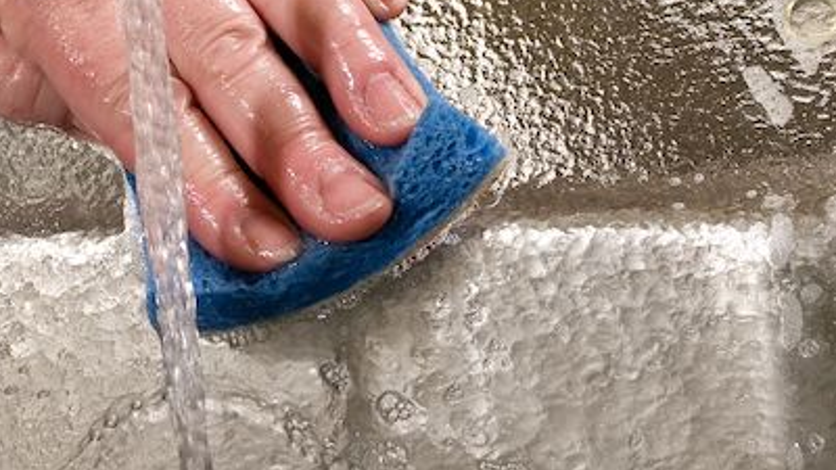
the blue sponge near (404, 235) width, estimated: 8.5 cm.
